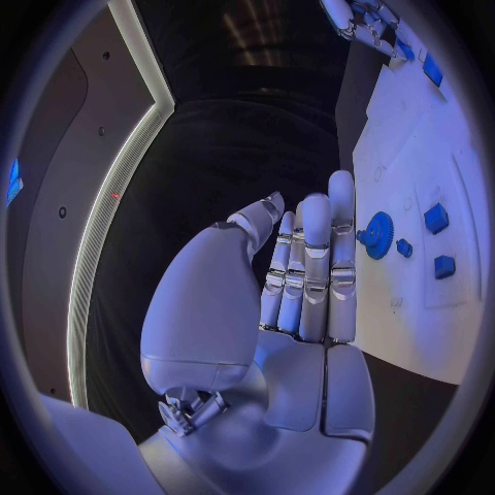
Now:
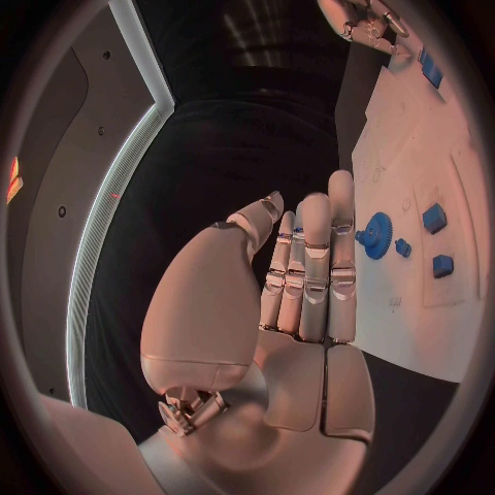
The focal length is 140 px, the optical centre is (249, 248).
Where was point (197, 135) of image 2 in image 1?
[197, 135]
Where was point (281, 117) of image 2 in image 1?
[281, 116]
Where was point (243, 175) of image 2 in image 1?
[243, 175]
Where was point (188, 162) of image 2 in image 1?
[188, 162]
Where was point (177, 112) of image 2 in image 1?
[177, 112]
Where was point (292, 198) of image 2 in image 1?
[292, 198]
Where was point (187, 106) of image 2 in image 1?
[187, 106]
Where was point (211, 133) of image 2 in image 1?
[211, 133]
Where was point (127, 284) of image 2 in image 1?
[127, 283]
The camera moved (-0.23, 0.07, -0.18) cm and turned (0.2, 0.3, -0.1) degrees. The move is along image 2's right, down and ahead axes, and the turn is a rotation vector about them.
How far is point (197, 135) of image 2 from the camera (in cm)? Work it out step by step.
In image 1: (197, 135)
Lens distortion: too large to triangulate
Estimated depth ≈ 94.9 cm
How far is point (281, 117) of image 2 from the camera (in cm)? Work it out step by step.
In image 1: (281, 116)
Lens distortion: too large to triangulate
Estimated depth ≈ 79.3 cm
